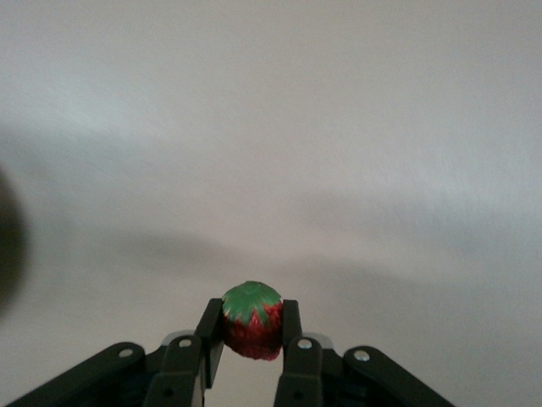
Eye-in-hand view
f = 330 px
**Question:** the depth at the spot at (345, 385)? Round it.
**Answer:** 11 cm

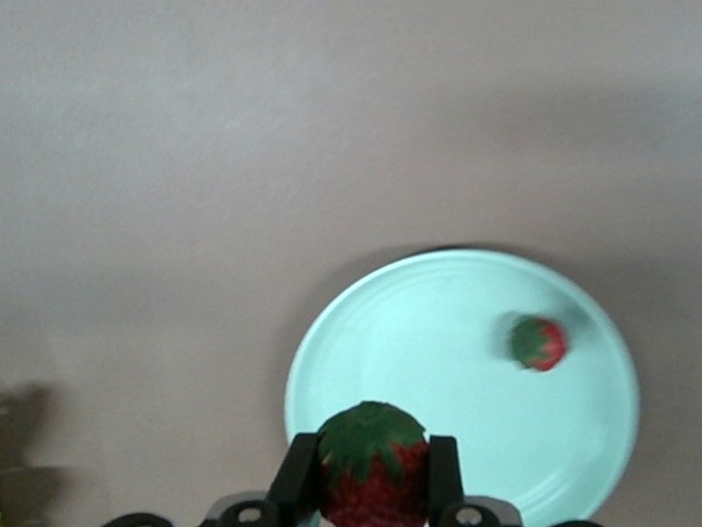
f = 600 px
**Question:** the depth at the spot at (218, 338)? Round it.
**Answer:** 37 cm

